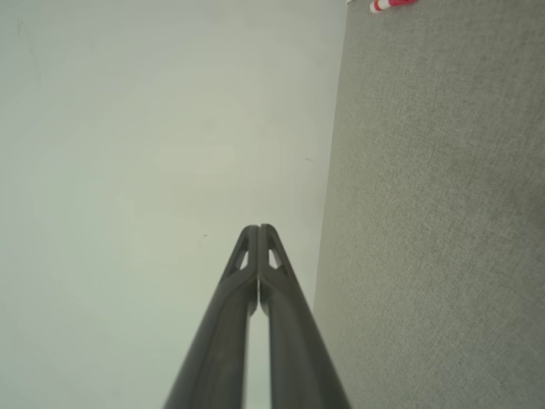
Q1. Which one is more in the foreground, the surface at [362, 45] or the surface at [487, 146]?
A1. The surface at [487, 146].

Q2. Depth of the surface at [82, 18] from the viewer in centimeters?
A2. Approximately 46.7 cm.

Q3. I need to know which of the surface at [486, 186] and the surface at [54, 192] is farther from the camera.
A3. The surface at [54, 192].

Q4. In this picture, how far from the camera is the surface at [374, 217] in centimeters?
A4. Approximately 26.6 cm.

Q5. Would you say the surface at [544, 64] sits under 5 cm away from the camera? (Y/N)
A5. N.

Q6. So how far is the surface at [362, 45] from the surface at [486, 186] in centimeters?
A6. Approximately 23.0 cm.

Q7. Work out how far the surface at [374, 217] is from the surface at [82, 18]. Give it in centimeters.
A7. Approximately 56.3 cm.

